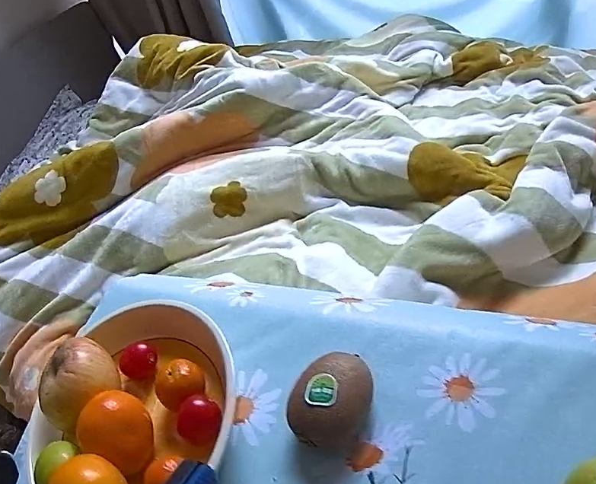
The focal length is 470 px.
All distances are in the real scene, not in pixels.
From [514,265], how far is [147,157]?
70.8 centimetres

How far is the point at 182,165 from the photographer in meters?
0.90

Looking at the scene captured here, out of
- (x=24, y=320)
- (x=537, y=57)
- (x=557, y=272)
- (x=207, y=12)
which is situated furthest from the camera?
(x=207, y=12)

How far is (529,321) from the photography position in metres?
0.31

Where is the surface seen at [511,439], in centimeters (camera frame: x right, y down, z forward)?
(12.6, 11.7, 24.0)

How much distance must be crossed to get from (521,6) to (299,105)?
2.640 feet

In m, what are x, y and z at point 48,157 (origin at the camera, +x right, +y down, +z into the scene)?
(-0.699, -0.261, 1.152)

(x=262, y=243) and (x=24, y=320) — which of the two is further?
(x=24, y=320)

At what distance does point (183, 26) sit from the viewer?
4.685 ft

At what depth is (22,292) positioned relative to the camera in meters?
0.81

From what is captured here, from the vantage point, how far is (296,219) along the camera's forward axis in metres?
0.75

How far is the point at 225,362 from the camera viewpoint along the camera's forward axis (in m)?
0.30

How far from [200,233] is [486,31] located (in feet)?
3.50

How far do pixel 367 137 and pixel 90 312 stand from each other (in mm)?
566

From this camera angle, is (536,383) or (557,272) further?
(557,272)

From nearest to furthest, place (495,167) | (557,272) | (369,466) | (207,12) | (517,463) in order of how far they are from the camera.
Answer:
(517,463) → (369,466) → (557,272) → (495,167) → (207,12)

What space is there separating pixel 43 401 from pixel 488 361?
0.33 metres

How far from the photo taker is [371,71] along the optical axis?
970 millimetres

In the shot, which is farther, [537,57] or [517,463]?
[537,57]

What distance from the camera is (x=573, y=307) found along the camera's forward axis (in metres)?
0.44

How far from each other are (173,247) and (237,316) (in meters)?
0.43

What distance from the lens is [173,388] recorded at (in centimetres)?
30.5

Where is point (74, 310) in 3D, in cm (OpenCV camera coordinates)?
(-41.4, 10.2, 77.9)
